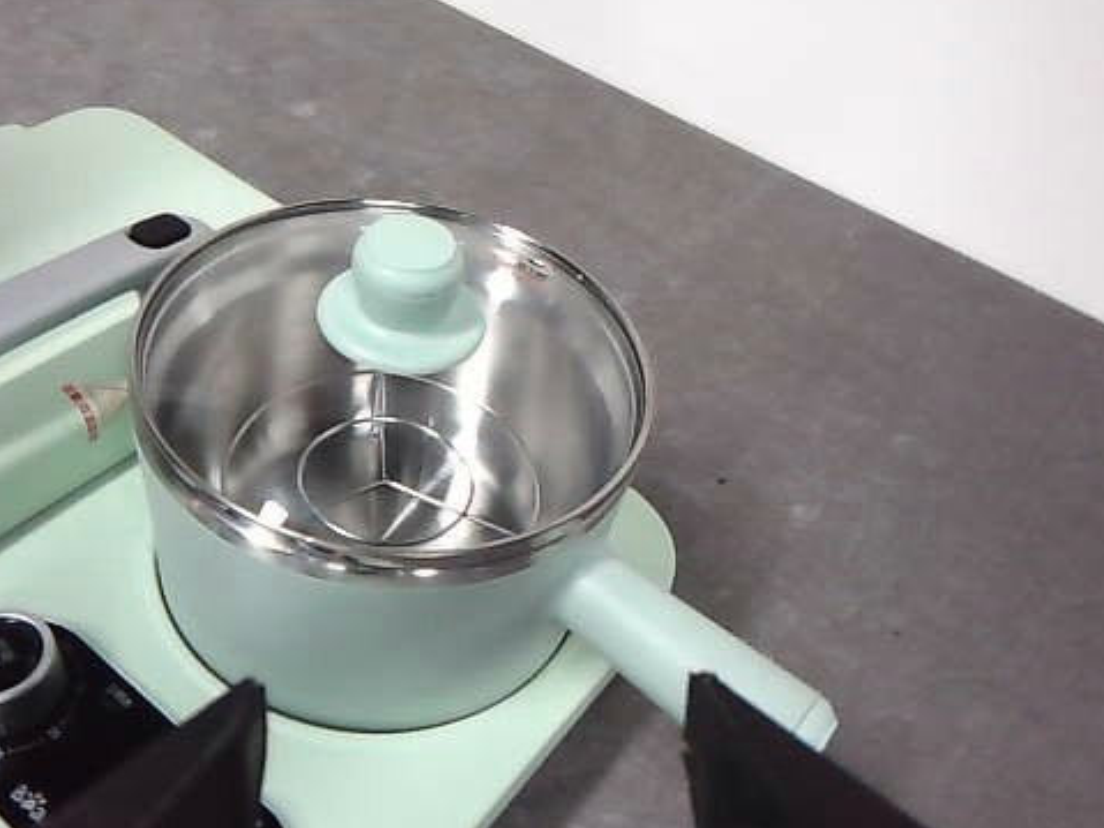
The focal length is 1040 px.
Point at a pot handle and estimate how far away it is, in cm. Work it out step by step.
Position in the image: (658, 640)
Endpoints: (662, 706), (716, 625)
Span in pixels = √((716 - 662)² + (706 - 625)²) = 97 px
Real span ≈ 2.8 cm
Distance from the camera = focal length × real span / span in pixels = 1040 × 2.8 / 97 = 30.0 cm
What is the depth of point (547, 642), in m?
0.335
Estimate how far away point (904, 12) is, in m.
0.619
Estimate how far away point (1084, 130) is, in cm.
59.2
